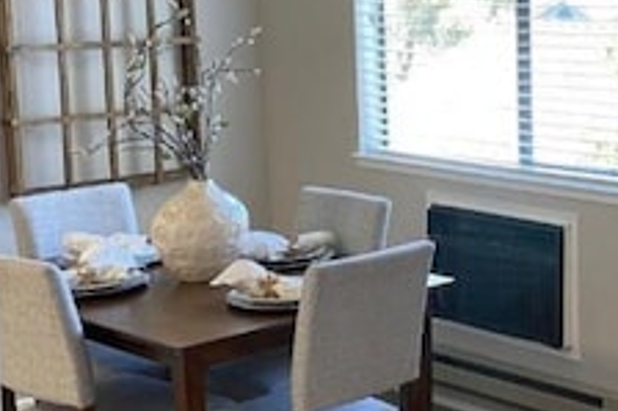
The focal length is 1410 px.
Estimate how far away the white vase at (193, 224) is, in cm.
374.2
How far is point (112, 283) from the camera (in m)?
3.60
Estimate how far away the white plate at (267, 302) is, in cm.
338.7
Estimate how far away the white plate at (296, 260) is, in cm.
380.9
